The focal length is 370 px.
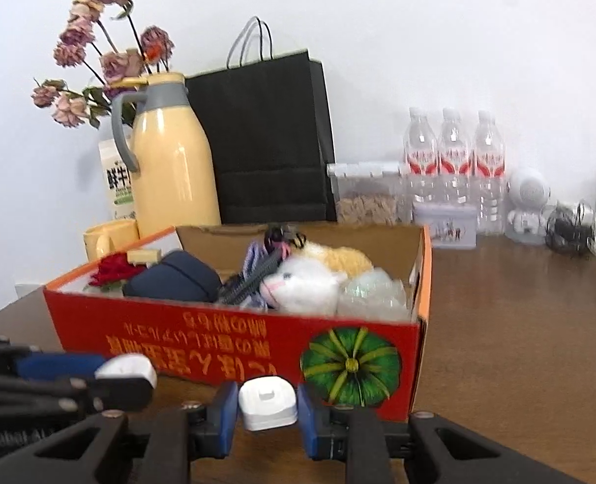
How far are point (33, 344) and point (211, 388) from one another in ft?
0.83

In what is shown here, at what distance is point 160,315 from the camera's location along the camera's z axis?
231mm

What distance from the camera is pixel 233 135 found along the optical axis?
0.63 m

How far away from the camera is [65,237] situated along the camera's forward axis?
0.96 m

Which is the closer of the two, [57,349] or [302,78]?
[57,349]

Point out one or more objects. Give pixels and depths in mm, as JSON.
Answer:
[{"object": "yellow mug", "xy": [110, 239], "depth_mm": 512}, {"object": "white plush toy", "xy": [302, 288], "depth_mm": 271}, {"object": "small white plug-like block", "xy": [267, 404], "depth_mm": 126}, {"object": "yellow thermos jug", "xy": [174, 165], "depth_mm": 524}, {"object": "red cardboard box", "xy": [218, 337], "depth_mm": 220}, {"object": "black paper bag", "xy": [267, 140], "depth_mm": 613}]

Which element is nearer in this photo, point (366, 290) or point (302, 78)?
point (366, 290)

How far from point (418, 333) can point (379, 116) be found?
0.56 meters

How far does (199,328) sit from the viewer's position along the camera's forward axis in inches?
8.76

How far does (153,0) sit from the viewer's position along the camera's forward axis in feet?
2.27

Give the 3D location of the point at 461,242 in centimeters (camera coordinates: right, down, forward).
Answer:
(25.9, -0.7, 54.1)

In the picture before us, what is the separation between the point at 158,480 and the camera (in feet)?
0.17

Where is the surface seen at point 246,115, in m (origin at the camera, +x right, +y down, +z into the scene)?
(-0.086, -0.226, 0.617)

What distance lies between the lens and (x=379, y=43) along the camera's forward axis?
0.61 m

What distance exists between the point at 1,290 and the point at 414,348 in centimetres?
162.6

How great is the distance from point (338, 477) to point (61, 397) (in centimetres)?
14.0

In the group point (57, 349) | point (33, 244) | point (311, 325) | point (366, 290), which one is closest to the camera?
point (311, 325)

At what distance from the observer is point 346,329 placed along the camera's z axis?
0.19 meters
